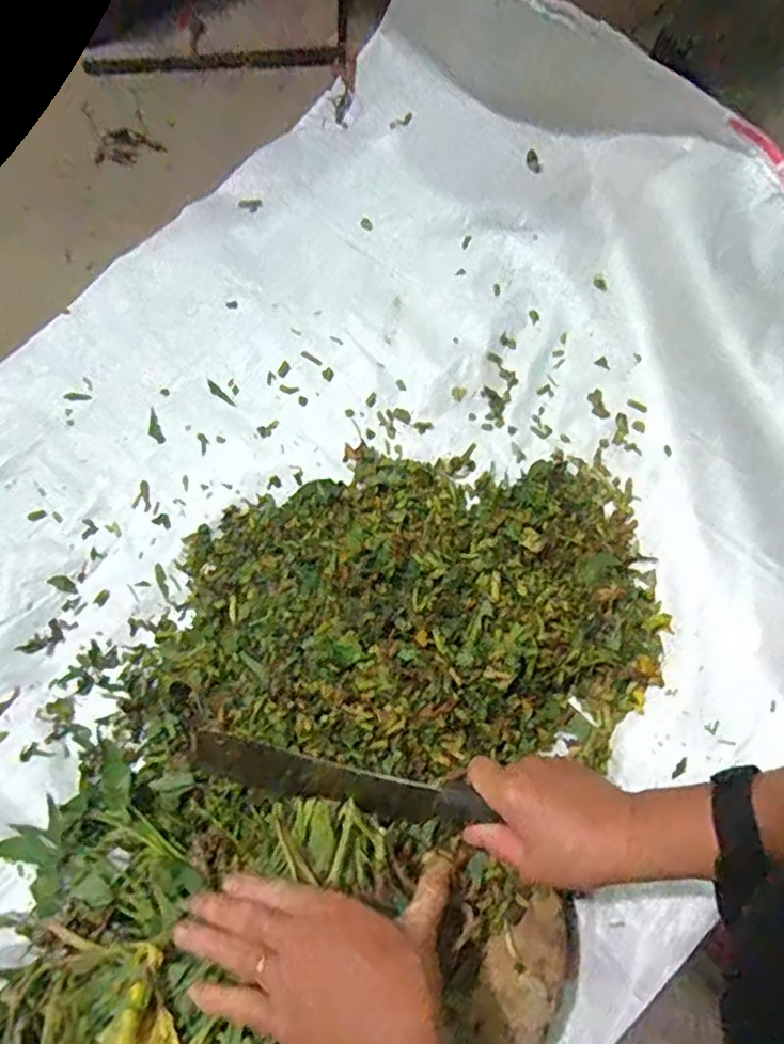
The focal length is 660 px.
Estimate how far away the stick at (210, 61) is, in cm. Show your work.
Edge pixels: (83, 68), (340, 56)
Real size ≈ 29.7 cm
Size in pixels = √((340 - 83)² + (68 - 56)²) = 257 px
Depth = focal length · real size / size in pixels = 660 · 29.7 / 257 = 76.3 cm
